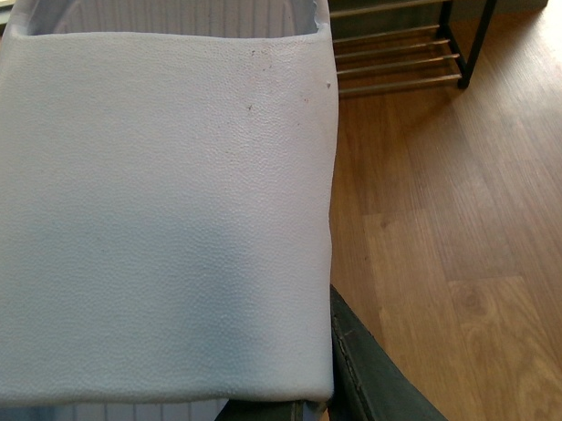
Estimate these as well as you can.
[request] Less than 100 centimeters between the lens and the spot at pixel x=556, y=176? Write 1 for yes and 0 for no.
[reply] 1
[request] Which object lies further away from the lens, the spot at pixel x=192, y=388 or the spot at pixel x=538, y=224?
[reply] The spot at pixel x=538, y=224
[request] Distance, the spot at pixel x=478, y=304 to the spot at pixel x=43, y=159? In centimetres, please.
[reply] 54.9 centimeters
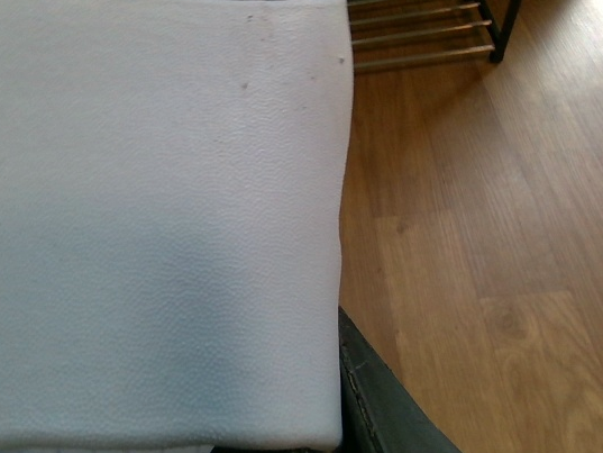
[request] Less than 200 centimeters between the lens and the spot at pixel x=439, y=103? Write 1 for yes and 0 for no.
[reply] 1
[request] Which object lies further away from the lens, the spot at pixel x=117, y=257 or the spot at pixel x=438, y=347?
[reply] The spot at pixel x=438, y=347
[request] Distance, the spot at pixel x=478, y=236 to the spot at pixel x=64, y=338? In centimetres, please.
[reply] 56.3 centimeters
